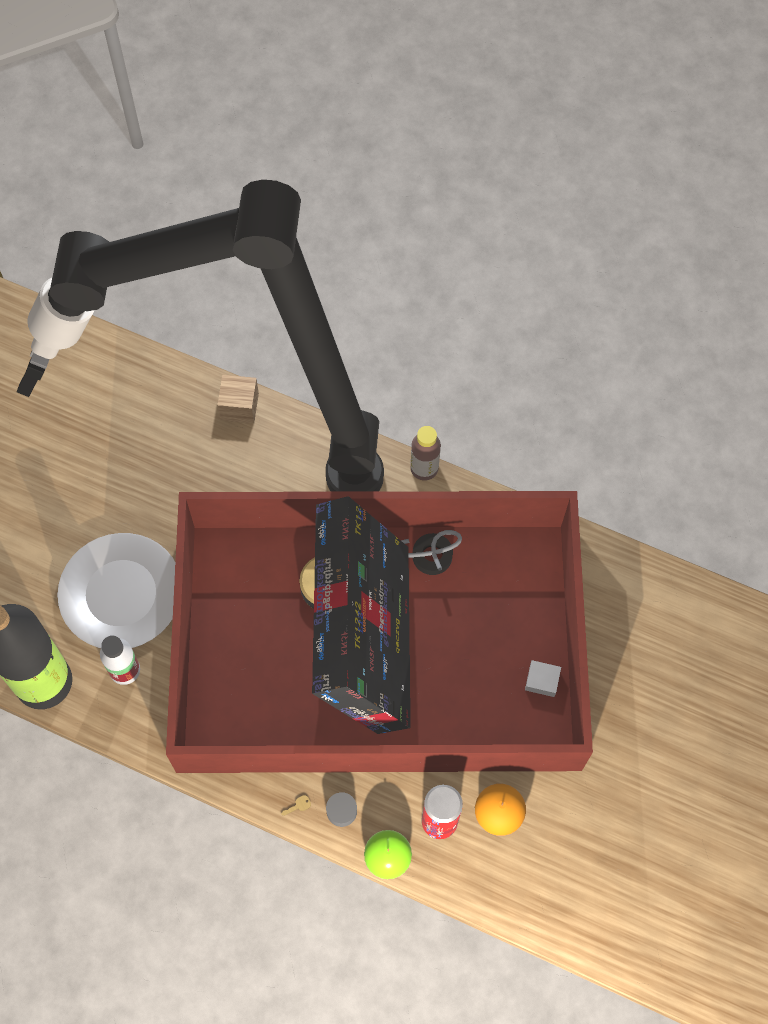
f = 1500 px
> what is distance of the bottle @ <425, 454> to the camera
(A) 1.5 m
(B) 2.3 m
(B)
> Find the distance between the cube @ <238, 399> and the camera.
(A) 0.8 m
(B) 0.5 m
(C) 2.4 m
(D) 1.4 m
(C)
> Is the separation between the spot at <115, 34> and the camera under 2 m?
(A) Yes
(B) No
(B)
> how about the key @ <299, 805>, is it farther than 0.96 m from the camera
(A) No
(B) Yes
(B)
